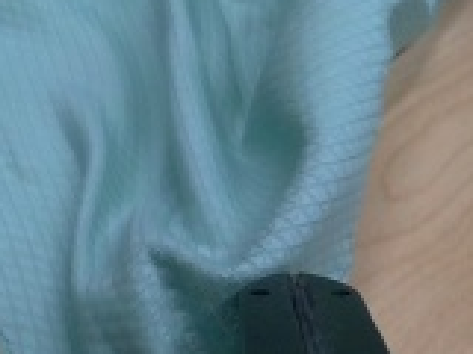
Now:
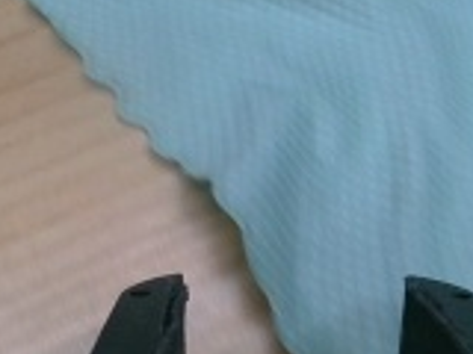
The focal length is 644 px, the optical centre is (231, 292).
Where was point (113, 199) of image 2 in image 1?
out of view
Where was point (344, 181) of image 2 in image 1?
[22, 193]
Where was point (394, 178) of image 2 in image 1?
[76, 183]
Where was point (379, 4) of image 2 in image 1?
[51, 8]
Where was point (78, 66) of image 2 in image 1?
out of view
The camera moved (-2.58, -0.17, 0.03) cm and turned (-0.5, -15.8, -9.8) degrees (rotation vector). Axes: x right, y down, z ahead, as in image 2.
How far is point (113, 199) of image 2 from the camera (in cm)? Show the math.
Same point in image 1: out of view, so can't triangulate
Depth by eye ≈ 13.3 cm
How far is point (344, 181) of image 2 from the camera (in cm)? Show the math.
Same point in image 1: (22, 193)
Lens distortion: small
Without the rotation = (22, 193) rotated by (0.5, 15.8, 9.8) degrees = (225, 174)
Shift in x = 225 − 344 = -119 px
Pixels from centre = 225 − 231 = -6 px
Depth = (focal length × move right − pixels from centre × move ahead) ÷ shift = (644 × (-2.58) − (-6) × 0.03) ÷ (-119) = (-1661.52 − (-0.18)) ÷ (-119) = -1661.34 ÷ (-119) = 14.0 cm
